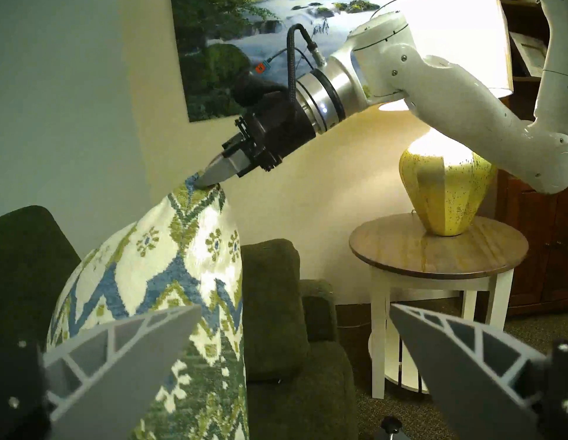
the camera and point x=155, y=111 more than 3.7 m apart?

nope

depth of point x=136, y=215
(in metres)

1.522 m, roughly.

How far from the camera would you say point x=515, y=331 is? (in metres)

I'd say 1.190 m.

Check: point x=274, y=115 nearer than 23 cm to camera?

nope

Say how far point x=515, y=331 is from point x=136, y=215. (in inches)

I get 80.4 in.

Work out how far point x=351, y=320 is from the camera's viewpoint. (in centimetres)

I'd estimate 155.7 cm.

